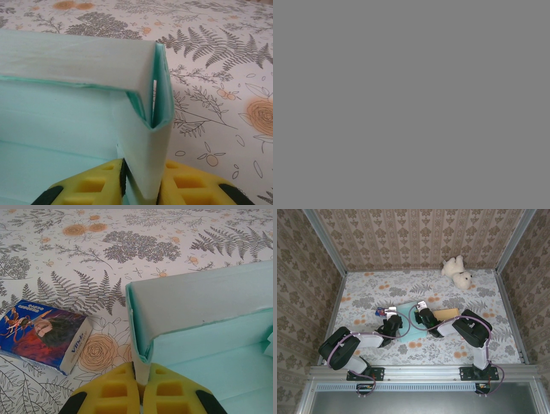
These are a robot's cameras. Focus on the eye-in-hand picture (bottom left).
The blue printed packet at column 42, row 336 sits 0.143 m from the camera.
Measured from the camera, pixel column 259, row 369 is 0.151 m away.
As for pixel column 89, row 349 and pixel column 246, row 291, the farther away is pixel column 89, row 349.
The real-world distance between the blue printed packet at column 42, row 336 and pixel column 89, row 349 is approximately 0.045 m.
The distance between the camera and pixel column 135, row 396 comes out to 0.061 m.
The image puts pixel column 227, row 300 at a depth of 0.081 m.
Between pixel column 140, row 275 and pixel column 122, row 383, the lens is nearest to pixel column 122, row 383.
